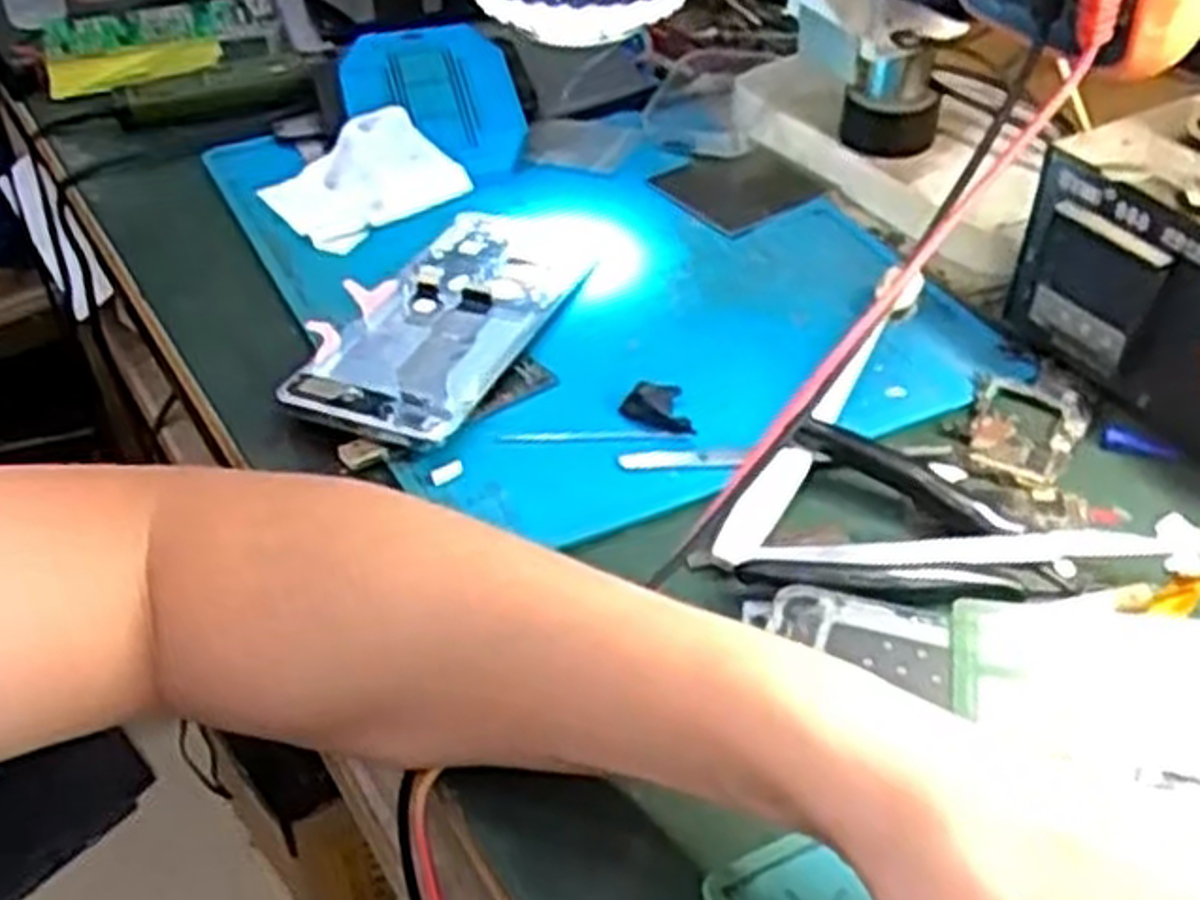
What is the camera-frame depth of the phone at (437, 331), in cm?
54.2
